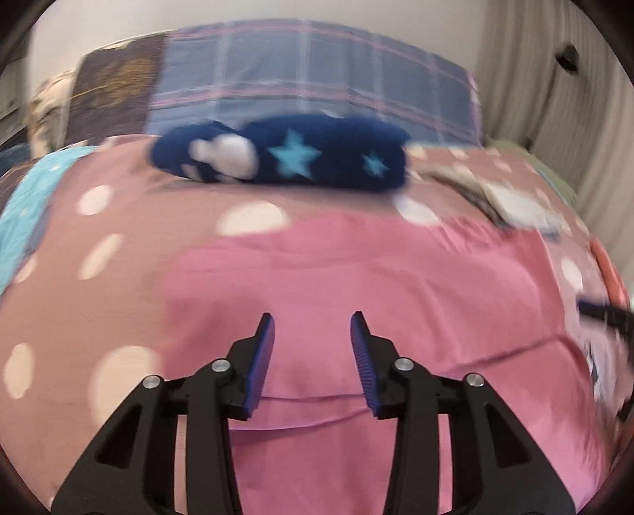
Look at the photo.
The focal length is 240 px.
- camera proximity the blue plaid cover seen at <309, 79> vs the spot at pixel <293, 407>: The spot at pixel <293, 407>.
